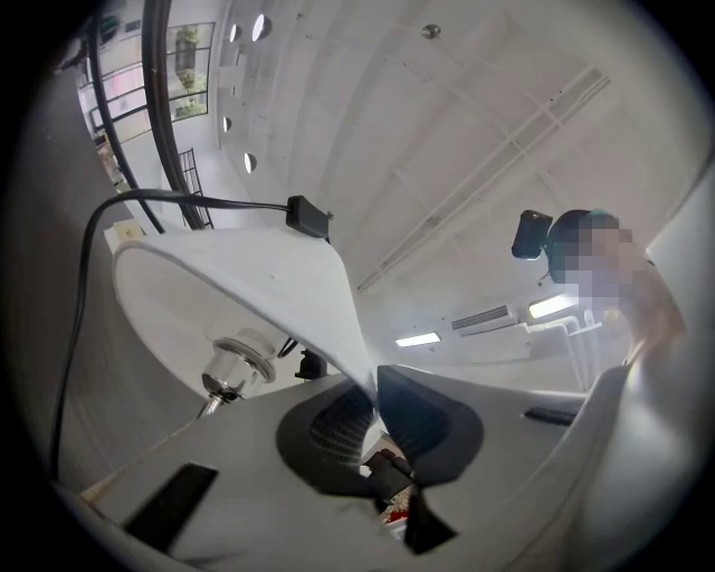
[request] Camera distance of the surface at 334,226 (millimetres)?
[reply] 4133 mm.
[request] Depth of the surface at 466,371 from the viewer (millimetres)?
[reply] 2741 mm.
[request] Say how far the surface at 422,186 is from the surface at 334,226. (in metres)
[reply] 2.494 m.
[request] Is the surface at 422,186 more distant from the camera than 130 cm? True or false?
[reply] True.
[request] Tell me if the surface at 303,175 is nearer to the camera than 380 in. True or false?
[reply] True.
